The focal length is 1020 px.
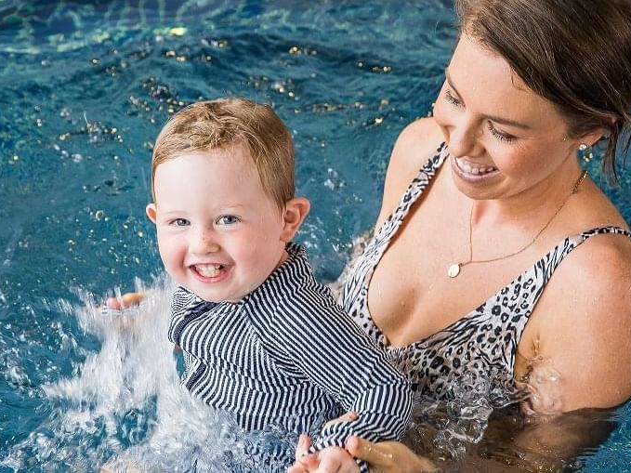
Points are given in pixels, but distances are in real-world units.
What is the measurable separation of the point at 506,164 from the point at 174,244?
783 mm

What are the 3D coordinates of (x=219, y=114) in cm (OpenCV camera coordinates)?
(-21, -27, 223)

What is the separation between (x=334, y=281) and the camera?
3.52 meters

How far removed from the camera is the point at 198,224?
2.17 meters

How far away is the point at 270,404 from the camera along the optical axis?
2459 mm

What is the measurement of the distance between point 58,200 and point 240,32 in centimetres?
160

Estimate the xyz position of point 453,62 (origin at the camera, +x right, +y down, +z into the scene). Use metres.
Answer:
(0.31, -0.39, 2.33)

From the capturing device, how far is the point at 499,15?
2242mm

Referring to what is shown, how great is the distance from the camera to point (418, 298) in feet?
9.13

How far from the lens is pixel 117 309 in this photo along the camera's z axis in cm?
300

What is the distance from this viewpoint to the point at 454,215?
113 inches

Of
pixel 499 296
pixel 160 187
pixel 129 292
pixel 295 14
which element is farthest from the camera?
pixel 295 14

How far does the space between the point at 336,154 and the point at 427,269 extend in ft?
5.15

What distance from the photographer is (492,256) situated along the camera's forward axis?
2715 mm

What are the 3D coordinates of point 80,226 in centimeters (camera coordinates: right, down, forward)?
(-88, -4, 381)

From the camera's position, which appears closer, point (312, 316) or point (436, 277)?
point (312, 316)

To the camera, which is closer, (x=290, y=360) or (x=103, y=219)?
(x=290, y=360)

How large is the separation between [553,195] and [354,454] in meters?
0.89

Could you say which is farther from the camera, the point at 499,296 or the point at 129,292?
the point at 129,292

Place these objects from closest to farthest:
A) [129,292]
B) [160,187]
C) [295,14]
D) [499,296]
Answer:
[160,187] < [499,296] < [129,292] < [295,14]

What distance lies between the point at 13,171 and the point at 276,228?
2175 millimetres

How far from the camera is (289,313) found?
7.48 feet

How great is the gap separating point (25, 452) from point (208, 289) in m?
0.96
